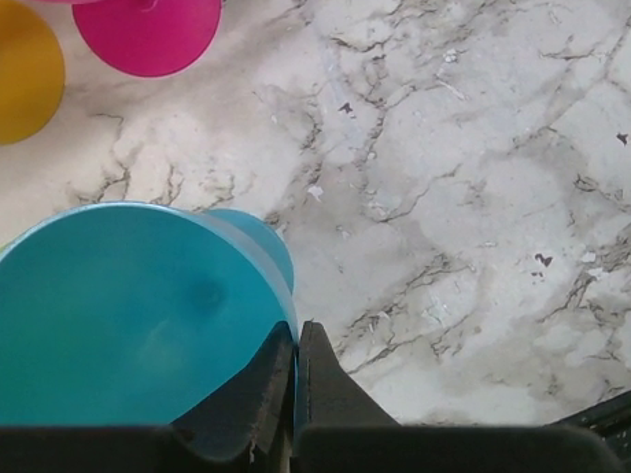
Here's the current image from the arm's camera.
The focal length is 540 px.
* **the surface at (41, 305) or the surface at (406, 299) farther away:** The surface at (406, 299)
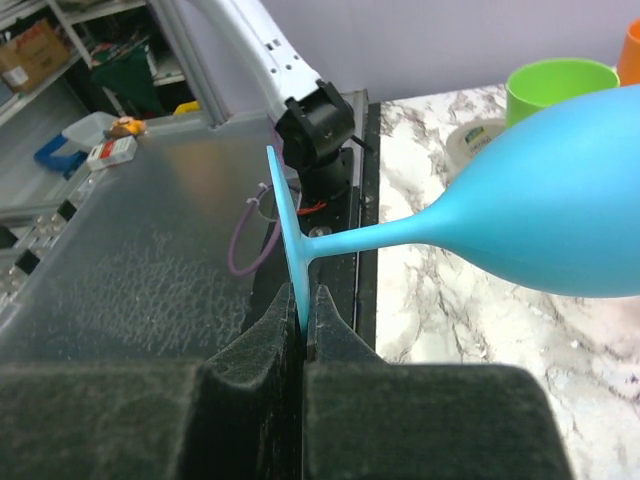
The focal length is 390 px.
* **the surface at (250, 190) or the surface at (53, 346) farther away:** The surface at (250, 190)
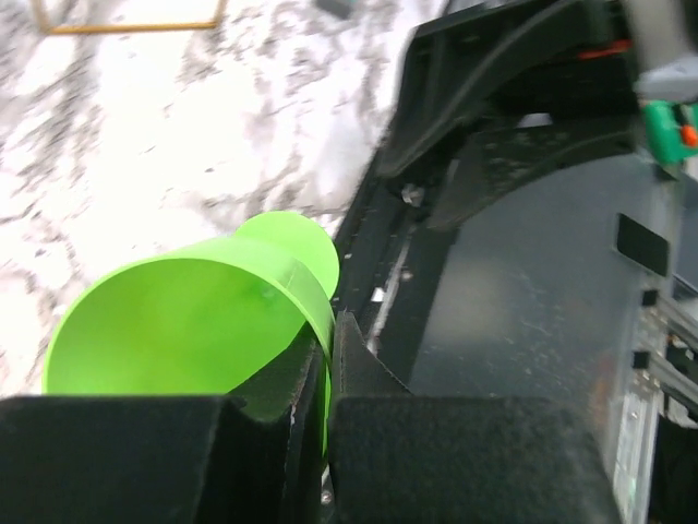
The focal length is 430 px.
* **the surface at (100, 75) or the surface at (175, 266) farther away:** The surface at (100, 75)
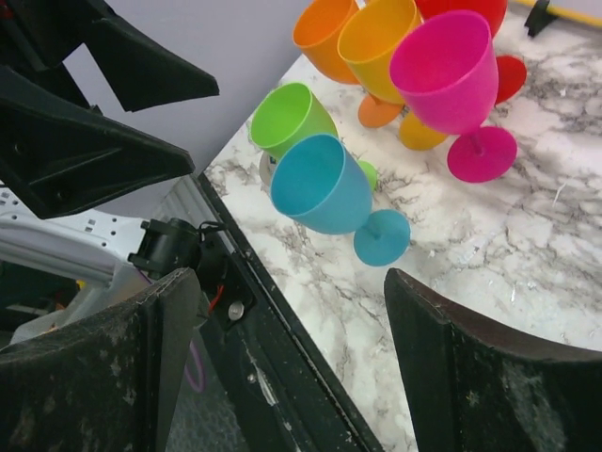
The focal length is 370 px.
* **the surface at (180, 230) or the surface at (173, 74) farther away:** The surface at (180, 230)
